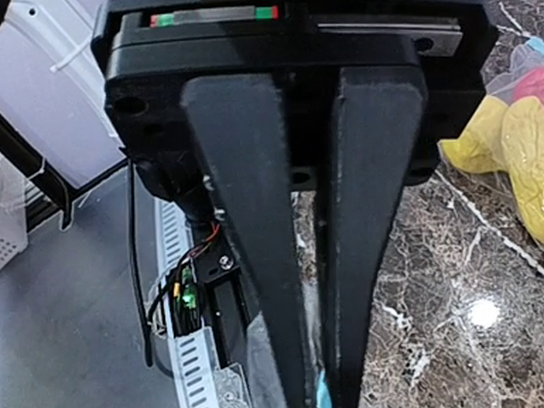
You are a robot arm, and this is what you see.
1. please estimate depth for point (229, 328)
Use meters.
0.444 m
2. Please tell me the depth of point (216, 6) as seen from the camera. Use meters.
0.106 m
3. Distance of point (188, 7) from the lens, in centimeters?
10.7 cm
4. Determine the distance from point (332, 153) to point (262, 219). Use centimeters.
2.0 cm
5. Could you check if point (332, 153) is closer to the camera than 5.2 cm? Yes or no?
no
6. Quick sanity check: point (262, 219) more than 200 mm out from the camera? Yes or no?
no
